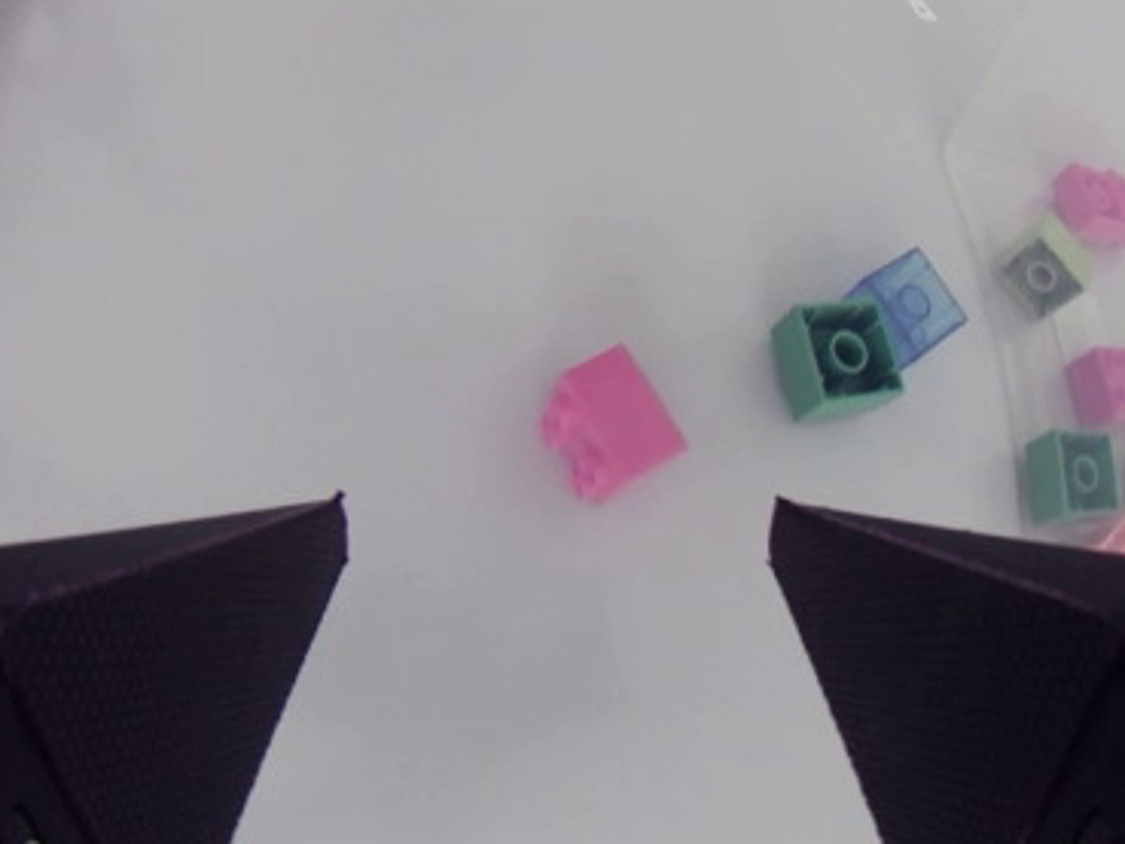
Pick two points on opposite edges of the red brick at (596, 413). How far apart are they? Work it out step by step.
Real size ≈ 3.1 cm
Edges: (569, 371), (639, 478)
Apparent size = √((639 − 569)² + (478 − 371)²) = 128 px
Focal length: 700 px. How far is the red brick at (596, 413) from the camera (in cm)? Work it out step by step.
Distance from the camera = focal length × real size / apparent size = 700 × 3.1 / 128 = 17.0 cm
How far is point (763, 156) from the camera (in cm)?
24.9
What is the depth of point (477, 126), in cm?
23.3
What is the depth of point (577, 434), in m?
0.171
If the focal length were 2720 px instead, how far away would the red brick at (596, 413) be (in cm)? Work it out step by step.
Distance from the camera = focal length × real size / apparent size = 2720 × 3.1 / 128 = 65.9 cm
